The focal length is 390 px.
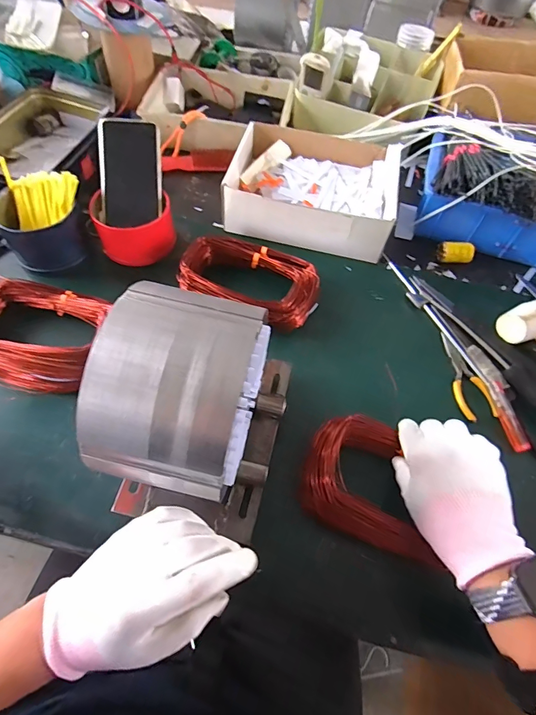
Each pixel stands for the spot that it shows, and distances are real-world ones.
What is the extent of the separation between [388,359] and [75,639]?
42.9 centimetres

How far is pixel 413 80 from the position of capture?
0.697 m

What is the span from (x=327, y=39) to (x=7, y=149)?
0.595 meters

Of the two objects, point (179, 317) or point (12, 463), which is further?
point (12, 463)

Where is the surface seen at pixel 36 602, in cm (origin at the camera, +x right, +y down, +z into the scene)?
(-17.8, 18.9, 30.1)

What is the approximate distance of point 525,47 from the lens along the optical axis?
0.677 metres

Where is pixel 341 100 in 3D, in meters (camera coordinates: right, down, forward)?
(0.134, -0.465, 0.710)

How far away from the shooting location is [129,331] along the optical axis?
0.850ft

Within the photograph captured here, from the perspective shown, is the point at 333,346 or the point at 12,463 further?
the point at 333,346

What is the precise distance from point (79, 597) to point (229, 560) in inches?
4.55

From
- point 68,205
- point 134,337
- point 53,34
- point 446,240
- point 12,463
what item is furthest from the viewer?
point 53,34

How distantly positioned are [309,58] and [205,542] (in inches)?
28.16

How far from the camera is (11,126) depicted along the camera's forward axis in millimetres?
632

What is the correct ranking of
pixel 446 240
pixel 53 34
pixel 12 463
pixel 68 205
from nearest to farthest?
pixel 12 463 < pixel 68 205 < pixel 446 240 < pixel 53 34

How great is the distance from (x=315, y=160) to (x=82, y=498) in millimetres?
587

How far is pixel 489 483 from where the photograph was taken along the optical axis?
342 millimetres

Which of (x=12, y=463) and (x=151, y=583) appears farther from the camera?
(x=12, y=463)

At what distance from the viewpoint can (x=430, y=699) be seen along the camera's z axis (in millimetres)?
865

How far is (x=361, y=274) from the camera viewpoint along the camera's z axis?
0.577 meters

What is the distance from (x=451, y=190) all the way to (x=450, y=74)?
0.921 feet

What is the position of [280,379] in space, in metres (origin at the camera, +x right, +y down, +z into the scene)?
(0.014, 0.025, 0.447)

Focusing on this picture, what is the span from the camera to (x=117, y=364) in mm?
251

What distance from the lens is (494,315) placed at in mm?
537
